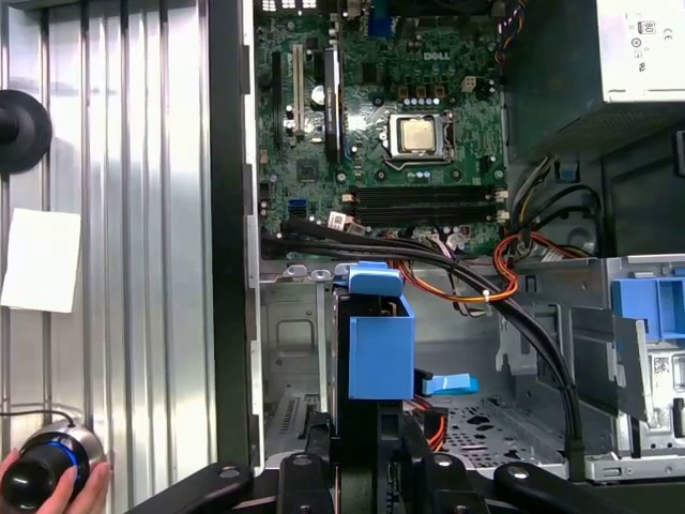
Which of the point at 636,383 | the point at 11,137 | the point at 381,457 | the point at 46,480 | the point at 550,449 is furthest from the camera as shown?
the point at 11,137

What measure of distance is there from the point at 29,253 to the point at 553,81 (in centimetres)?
50.4

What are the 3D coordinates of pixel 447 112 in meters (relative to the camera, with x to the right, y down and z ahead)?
(0.104, -0.148, 0.418)

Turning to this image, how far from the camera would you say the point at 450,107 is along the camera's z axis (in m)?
0.420

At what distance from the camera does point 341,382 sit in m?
0.130

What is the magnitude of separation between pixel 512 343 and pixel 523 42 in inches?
10.87

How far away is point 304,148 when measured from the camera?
0.412 metres

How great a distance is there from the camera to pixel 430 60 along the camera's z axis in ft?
1.383

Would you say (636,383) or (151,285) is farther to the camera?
(151,285)

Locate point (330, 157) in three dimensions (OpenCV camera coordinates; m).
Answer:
(-0.011, -0.092, 0.373)

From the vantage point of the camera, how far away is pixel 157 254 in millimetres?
419

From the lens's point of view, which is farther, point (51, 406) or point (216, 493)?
point (51, 406)

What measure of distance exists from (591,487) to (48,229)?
502 millimetres

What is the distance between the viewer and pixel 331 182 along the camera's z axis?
1.351 ft

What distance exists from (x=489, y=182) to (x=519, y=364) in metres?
0.176

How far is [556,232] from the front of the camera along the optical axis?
42.9cm

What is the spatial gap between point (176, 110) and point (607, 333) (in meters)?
0.424

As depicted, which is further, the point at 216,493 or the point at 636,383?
the point at 636,383

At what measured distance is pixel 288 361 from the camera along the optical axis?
0.416 meters

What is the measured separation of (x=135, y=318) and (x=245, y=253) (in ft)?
0.748

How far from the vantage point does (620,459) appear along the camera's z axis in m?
0.265

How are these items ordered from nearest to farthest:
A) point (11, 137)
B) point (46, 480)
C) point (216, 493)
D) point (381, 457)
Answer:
1. point (216, 493)
2. point (381, 457)
3. point (46, 480)
4. point (11, 137)

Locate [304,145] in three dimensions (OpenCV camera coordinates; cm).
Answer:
(-3.8, -11.4, 41.2)
